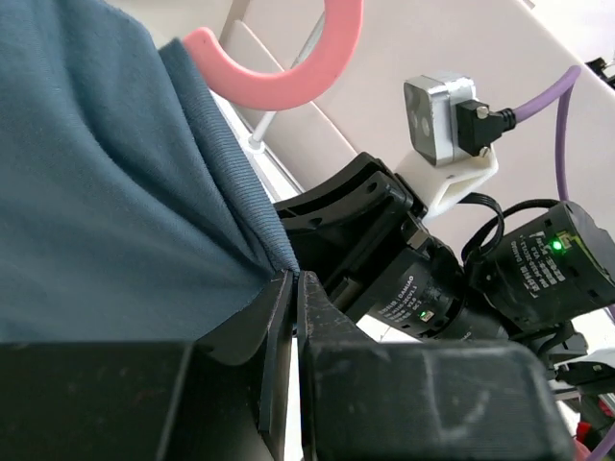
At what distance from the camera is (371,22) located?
0.681 metres

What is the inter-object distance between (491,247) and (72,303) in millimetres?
212

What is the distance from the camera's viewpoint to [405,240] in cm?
18.7

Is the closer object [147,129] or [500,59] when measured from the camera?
[147,129]

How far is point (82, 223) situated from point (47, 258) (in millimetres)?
21

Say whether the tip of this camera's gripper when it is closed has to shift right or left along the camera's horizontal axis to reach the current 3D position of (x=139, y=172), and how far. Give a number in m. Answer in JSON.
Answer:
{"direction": "left", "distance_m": 0.070}

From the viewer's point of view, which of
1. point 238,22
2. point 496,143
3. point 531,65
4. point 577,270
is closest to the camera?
point 577,270

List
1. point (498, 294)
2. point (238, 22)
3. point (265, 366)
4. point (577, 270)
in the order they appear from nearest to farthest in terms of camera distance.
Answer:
point (265, 366), point (577, 270), point (498, 294), point (238, 22)

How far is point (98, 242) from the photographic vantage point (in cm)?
16.3

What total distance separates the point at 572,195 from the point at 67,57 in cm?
71.6

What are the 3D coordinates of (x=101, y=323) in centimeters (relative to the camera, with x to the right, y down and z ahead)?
(-8.7, 3.6, 15.5)

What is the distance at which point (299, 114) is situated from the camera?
2.774 ft

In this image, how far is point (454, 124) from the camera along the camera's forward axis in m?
0.186

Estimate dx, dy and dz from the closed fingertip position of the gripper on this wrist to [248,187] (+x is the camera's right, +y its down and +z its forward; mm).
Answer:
(-22, -38, 20)

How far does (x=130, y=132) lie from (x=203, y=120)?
1.26 inches

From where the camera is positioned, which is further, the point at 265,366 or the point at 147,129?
the point at 147,129

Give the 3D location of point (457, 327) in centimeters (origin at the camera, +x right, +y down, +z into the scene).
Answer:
(8.8, 5.4, 22.4)

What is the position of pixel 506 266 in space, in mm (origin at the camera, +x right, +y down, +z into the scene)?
(107, 17, 203)

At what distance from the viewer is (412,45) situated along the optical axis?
660 millimetres

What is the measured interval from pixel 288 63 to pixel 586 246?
29.85 inches

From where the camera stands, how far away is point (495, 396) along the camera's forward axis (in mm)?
31

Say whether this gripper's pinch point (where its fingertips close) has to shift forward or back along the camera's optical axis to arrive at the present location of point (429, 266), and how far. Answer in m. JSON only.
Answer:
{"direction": "forward", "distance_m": 0.062}

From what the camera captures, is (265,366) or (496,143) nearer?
(265,366)

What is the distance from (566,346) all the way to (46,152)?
34.1cm

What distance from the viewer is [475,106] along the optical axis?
6.94 inches

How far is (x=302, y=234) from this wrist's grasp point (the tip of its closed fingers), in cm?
4.9

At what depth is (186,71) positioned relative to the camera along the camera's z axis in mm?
159
